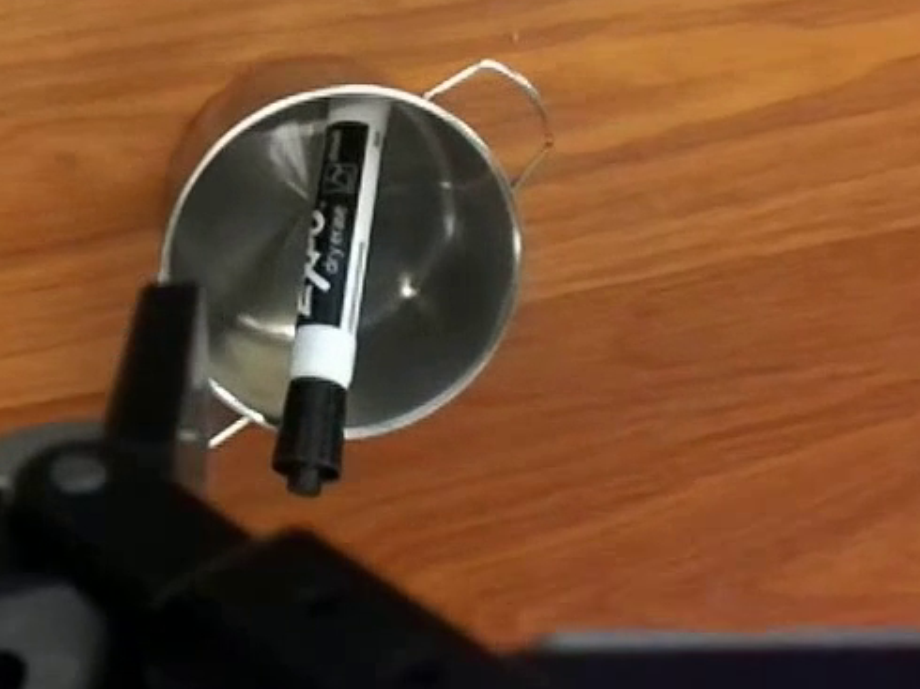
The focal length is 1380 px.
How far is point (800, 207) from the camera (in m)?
0.45
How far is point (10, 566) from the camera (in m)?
0.11
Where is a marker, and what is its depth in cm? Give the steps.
Location: (308, 460)
Endpoints: (302, 494), (356, 97)
Size in the image = sqrt((356 - 302)**2 + (494 - 97)**2) = 401 px
Physical size ~ 11.5 cm
Distance = focal length * physical size / size in the image = 1380 * 11.5 / 401 = 39.6 cm
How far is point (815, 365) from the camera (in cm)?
46.1
